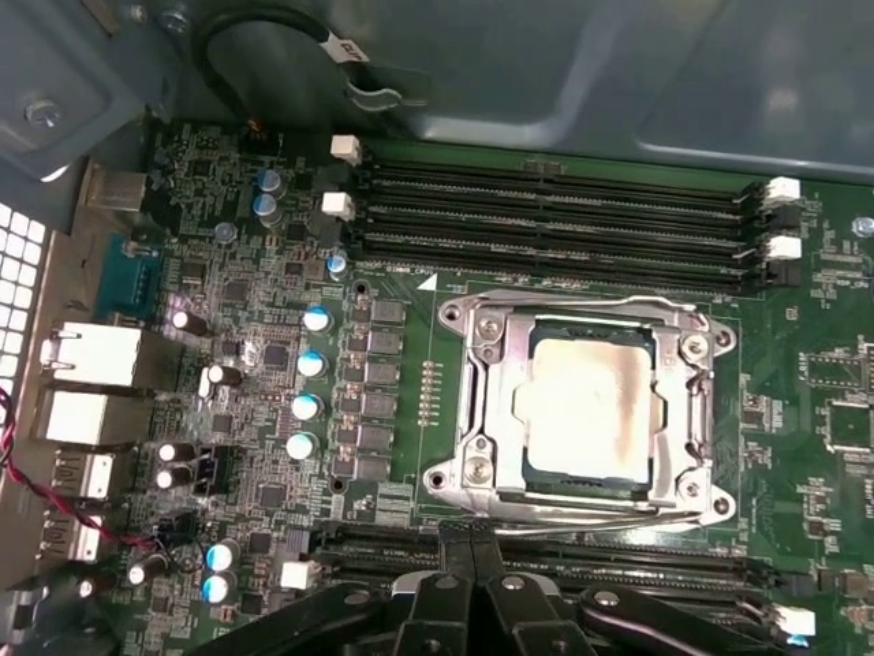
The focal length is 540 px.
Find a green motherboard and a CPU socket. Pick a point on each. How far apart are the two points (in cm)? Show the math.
Green motherboard: at (794, 457), depth: about 18.1 cm
CPU socket: at (587, 395), depth: about 17.5 cm
Gap in the image plane: about 7.5 cm
Depth gap = 18.1 - 17.5 = 0.6 cm
Total distance = sqrt(gap in the image plane^2 + depth gap^2) = sqrt(7.5^2 + 0.6^2) = 7.5 cm
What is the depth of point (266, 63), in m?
0.162
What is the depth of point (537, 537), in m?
0.173
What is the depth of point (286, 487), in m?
0.176
